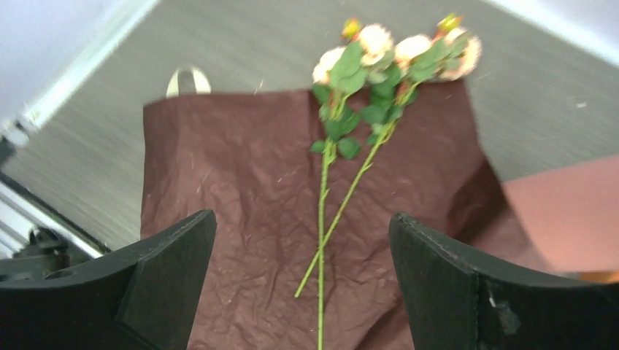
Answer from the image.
I'm checking: point (x=385, y=309) further than 18 cm from the camera?
Answer: Yep
I'm checking: point (x=347, y=100) further than 100 cm from the camera?
Answer: Nope
I'm checking: point (x=159, y=267) further than 4.7 cm from the camera?
Answer: Yep
I'm checking: point (x=564, y=169) further than 67 cm from the camera?
Answer: Nope
I'm checking: point (x=480, y=54) further than 110 cm from the camera?
Answer: Nope
I'm checking: point (x=471, y=207) further than 20 cm from the camera?
Answer: Yep
